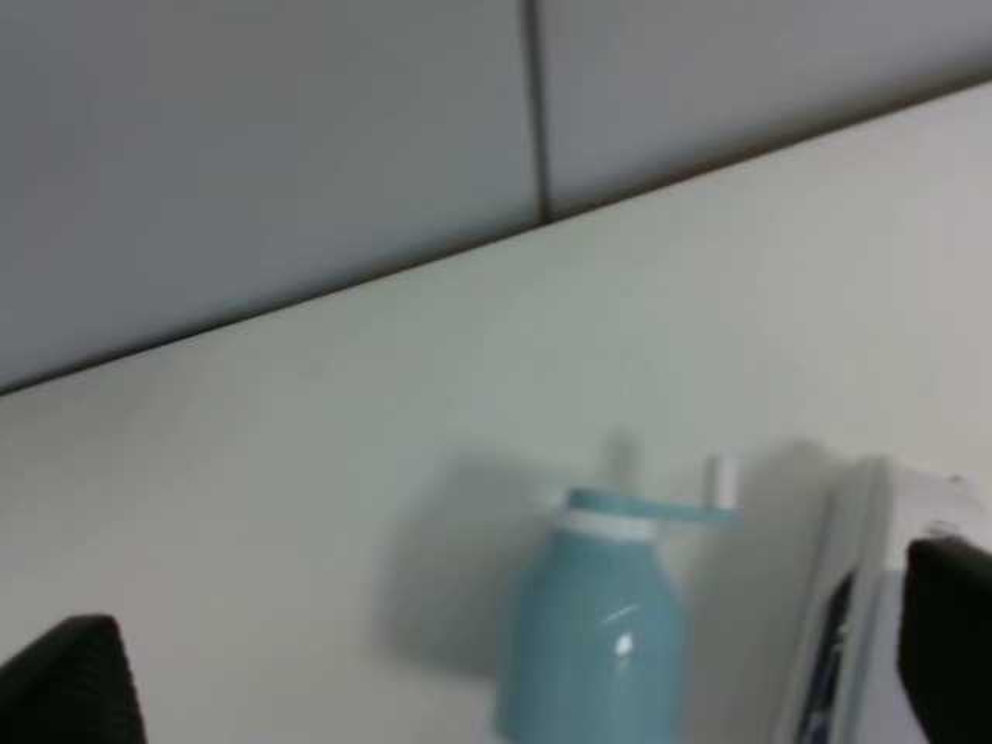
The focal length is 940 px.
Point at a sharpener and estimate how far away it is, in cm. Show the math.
Location: (597, 622)
Edge pixels: (525, 576), (684, 618)
Span in the image = sqrt((684 - 525)**2 + (618 - 576)**2) = 164 px
True span ~ 5.6 cm
Depth = focal length * true span / span in the image = 940 * 5.6 / 164 = 32.1 cm
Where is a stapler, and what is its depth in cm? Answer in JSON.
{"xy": [861, 622], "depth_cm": 31.3}
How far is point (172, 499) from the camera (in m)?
0.40
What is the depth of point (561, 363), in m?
0.40
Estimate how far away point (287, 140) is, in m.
0.28
